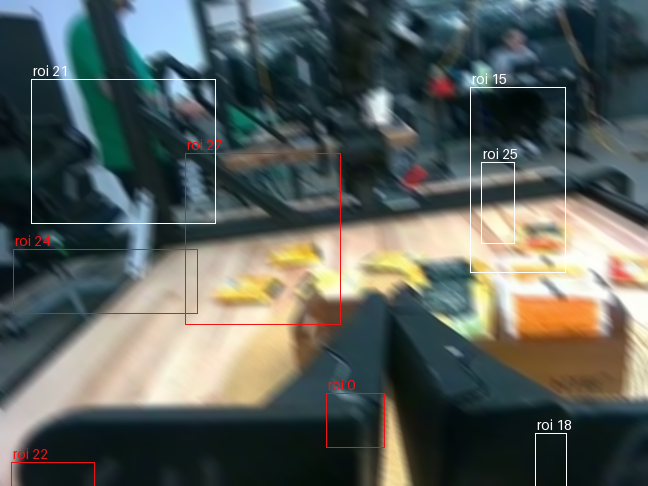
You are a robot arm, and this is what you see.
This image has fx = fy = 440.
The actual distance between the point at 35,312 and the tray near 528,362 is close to 2.99m.
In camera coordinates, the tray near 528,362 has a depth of 0.30m.
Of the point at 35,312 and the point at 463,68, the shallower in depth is the point at 35,312.
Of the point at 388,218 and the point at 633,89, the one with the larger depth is the point at 633,89.
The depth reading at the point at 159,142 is 0.81m.
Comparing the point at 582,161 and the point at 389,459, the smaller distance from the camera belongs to the point at 389,459.
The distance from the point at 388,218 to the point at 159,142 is 0.43m.
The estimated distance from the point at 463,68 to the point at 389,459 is 4.63m.
